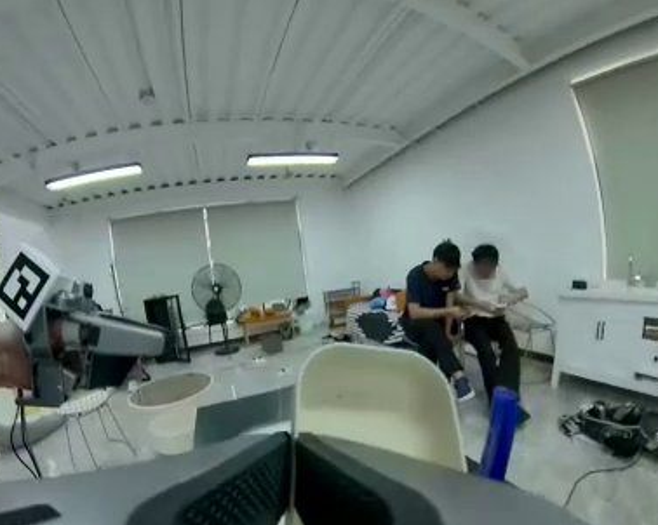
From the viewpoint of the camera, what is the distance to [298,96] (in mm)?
2641

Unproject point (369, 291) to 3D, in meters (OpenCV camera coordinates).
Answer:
(0.830, 0.569, 5.267)

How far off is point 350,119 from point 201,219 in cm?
310.7

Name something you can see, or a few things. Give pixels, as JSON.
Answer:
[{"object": "cream chair", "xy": [378, 405]}]

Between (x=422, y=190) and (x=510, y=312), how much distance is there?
217.5cm

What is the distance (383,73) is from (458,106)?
996 millimetres

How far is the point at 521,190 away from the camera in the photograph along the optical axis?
250.5cm

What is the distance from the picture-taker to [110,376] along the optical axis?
24.1 cm

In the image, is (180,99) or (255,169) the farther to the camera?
(255,169)

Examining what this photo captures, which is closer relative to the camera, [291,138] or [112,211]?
[291,138]

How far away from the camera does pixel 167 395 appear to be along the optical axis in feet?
5.513

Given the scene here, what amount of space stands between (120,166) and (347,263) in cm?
430.1

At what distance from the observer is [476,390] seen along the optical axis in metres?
1.933

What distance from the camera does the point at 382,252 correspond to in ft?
15.763

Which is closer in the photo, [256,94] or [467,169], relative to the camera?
[256,94]

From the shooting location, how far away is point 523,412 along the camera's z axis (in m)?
1.318

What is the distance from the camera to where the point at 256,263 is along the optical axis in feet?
16.064

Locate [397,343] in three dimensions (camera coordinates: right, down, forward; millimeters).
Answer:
(945, 1071, 3398)
